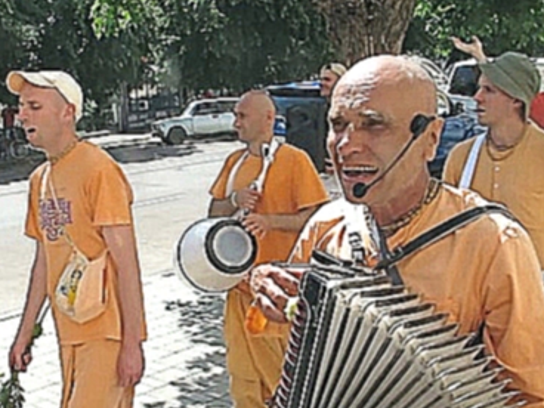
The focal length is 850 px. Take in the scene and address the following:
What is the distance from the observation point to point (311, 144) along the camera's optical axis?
30.2ft

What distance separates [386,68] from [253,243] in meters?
2.56

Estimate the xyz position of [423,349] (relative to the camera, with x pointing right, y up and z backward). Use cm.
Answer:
(28, -27, -159)

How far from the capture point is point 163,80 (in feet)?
106

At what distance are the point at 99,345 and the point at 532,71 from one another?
88.0 inches

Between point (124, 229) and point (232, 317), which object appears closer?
point (124, 229)

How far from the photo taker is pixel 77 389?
3.63 m

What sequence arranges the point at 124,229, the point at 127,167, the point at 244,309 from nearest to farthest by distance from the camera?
1. the point at 124,229
2. the point at 244,309
3. the point at 127,167

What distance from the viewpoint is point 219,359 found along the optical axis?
21.7 ft

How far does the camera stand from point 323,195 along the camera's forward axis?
14.3ft

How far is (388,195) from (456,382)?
1.45 feet

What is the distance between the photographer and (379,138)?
5.93ft

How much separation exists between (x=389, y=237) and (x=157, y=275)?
310 inches

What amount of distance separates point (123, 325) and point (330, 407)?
2.17 meters

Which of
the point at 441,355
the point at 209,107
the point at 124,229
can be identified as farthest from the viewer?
the point at 209,107

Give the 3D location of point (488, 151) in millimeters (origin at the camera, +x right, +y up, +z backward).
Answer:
(999, 242, -4053)

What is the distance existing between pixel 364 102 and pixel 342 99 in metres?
0.06

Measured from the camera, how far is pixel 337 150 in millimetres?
1845

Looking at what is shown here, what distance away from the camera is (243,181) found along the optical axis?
449 centimetres

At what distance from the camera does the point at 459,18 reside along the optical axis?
11358mm

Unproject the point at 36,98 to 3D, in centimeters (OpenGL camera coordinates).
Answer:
(-102, 46, -362)

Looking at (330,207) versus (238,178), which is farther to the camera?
(238,178)

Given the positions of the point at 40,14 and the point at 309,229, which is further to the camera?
the point at 40,14
